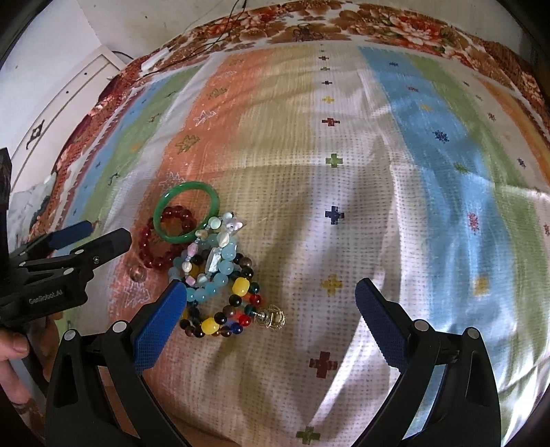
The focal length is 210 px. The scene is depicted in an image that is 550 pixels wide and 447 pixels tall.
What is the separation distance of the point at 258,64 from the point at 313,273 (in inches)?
16.11

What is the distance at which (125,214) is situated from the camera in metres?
0.230

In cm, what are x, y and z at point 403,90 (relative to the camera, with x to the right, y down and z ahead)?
(19.4, -20.2, 22.5)

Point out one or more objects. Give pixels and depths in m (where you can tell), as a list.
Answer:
- white cabinet (62, 113)
- shell bracelet (223, 240)
- multicolour bead bracelet (240, 286)
- green bangle (162, 223)
- gold pendant (272, 318): 0.145 m

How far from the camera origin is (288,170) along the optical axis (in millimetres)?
197

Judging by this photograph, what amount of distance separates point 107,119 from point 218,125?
0.540 metres

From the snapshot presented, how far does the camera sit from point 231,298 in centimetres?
14.6

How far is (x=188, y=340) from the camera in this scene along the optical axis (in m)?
0.148

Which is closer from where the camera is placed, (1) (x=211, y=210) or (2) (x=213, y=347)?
(2) (x=213, y=347)

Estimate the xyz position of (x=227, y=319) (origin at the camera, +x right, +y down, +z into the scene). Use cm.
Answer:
(-3.5, 6.9, 14.2)

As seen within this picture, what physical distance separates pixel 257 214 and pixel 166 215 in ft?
0.348

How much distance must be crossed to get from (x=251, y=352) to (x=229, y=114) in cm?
28.9

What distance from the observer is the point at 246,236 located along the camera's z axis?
180 mm

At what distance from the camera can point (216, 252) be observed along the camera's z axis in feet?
0.529

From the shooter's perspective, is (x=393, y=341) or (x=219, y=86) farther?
(x=219, y=86)

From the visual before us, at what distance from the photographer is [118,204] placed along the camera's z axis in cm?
24.2

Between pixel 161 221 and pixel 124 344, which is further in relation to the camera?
pixel 161 221

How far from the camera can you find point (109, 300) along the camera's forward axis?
177 millimetres
